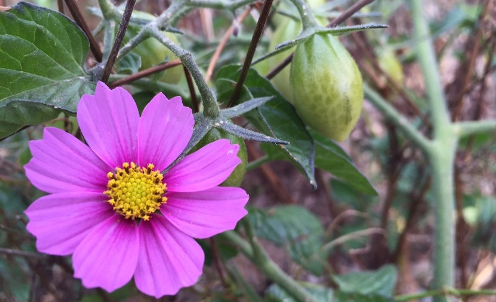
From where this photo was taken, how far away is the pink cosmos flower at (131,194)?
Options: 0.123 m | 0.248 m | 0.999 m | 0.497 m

0.248 m

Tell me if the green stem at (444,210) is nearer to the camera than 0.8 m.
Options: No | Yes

Yes

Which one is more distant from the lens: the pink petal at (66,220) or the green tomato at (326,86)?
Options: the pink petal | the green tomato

the green tomato

